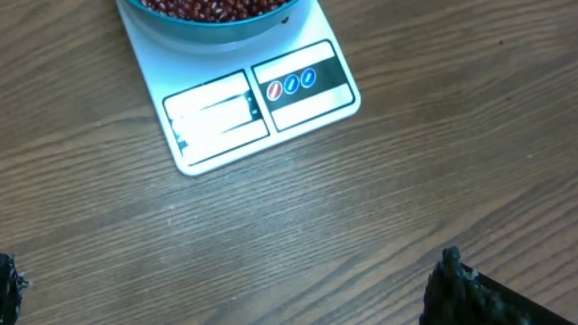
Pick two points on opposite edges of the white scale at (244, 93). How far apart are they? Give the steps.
True size ≈ 15.1 cm
Edge pixels: (149, 89), (328, 23)
Apparent size = √((328 − 149)² + (89 − 23)²) = 191 px
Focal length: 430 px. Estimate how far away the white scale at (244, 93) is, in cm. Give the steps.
Depth = focal length × true size / apparent size = 430 × 15.1 / 191 = 34.0 cm
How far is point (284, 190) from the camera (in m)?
0.33
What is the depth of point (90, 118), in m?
0.34
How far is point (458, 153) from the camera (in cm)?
34.2
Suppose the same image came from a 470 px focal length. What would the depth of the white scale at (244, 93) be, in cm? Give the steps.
Depth = focal length × true size / apparent size = 470 × 15.1 / 191 = 37.2 cm
